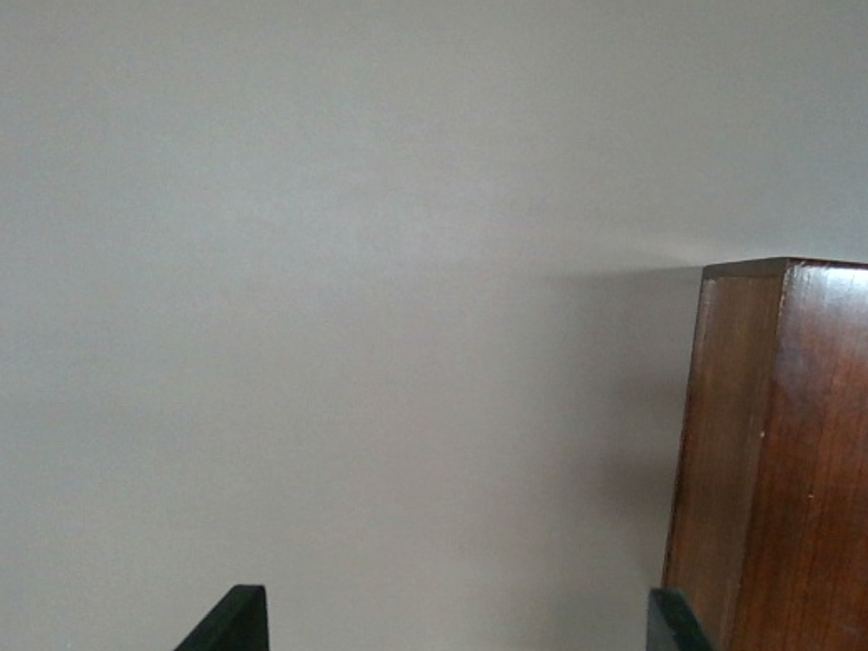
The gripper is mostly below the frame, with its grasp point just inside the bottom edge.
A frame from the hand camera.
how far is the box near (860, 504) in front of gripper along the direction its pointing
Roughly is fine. about 10 in
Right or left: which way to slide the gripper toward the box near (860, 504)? right
